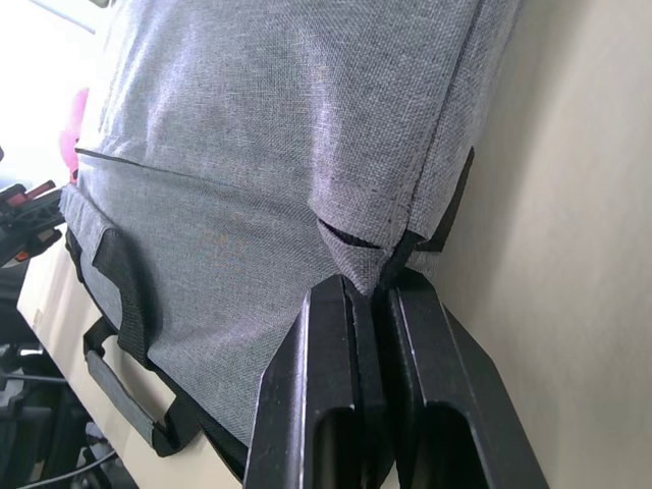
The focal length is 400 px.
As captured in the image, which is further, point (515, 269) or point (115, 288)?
point (115, 288)

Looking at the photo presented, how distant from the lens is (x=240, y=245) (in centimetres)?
12.4

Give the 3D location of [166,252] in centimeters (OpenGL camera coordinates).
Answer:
(-6.7, -0.5, -17.0)

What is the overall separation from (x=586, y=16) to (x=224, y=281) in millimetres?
125

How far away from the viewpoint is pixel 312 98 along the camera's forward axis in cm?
10.2

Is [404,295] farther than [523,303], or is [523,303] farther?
[523,303]

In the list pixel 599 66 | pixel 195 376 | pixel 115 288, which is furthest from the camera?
pixel 115 288

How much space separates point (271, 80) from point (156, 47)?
0.363 feet

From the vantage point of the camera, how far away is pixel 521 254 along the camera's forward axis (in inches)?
3.95

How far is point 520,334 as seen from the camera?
0.318ft

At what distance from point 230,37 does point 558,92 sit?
0.345 feet

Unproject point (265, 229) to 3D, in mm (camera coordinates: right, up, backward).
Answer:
(-18, 3, -118)

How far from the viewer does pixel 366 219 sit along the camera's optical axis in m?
0.079

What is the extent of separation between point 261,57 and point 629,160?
10.2 cm

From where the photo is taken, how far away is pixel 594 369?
0.086m

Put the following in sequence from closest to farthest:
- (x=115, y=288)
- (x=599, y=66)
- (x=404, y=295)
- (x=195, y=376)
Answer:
1. (x=404, y=295)
2. (x=599, y=66)
3. (x=195, y=376)
4. (x=115, y=288)

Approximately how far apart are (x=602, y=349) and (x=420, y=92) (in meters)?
0.067

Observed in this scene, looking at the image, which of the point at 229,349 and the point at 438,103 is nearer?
the point at 438,103

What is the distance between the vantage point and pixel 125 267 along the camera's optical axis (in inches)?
7.23

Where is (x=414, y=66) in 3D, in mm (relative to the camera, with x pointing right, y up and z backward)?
(18, 35, -81)

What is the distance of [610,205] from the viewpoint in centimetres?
9.0

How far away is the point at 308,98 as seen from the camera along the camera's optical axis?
105 millimetres

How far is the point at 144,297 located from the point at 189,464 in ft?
0.296
